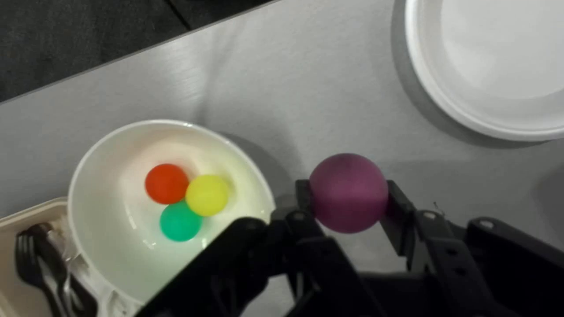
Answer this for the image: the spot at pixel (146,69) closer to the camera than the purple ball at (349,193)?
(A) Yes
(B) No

(B)

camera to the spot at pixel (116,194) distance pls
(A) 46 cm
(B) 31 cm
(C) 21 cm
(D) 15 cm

(B)

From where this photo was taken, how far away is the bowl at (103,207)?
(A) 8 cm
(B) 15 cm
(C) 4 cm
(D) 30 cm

(D)

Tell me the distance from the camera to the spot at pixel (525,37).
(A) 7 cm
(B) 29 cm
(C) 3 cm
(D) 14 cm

(B)

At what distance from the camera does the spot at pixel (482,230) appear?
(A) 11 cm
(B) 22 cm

(A)

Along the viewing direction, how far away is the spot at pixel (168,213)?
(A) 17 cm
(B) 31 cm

(B)

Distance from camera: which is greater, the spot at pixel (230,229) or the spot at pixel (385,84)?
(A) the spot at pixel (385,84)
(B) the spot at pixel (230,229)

(A)

